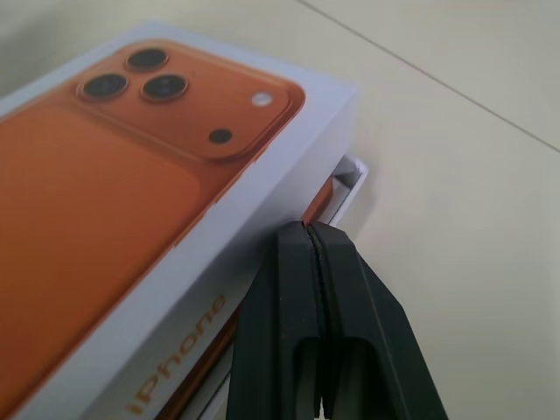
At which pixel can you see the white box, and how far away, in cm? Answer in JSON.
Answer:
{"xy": [350, 179], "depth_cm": 14.2}

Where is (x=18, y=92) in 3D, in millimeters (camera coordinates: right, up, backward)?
(-78, 36, -104)

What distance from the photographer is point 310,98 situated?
3.96 inches

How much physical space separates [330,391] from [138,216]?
54 mm

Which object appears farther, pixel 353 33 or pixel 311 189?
pixel 353 33

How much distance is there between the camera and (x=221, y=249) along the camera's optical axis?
7.2 cm

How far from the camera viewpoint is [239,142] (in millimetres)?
90

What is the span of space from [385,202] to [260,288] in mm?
89

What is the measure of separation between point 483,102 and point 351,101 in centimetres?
13.6

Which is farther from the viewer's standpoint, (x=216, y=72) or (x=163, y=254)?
(x=216, y=72)

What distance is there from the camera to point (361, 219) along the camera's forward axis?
0.135m

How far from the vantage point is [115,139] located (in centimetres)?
9.3

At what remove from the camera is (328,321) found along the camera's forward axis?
6.0 centimetres

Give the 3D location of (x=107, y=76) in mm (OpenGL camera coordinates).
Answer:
(-53, 42, -108)

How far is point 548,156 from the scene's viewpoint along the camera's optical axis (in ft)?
0.590

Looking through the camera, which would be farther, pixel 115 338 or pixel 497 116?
pixel 497 116

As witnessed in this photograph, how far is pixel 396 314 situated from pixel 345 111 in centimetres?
6.2

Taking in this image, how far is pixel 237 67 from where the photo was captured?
0.362ft
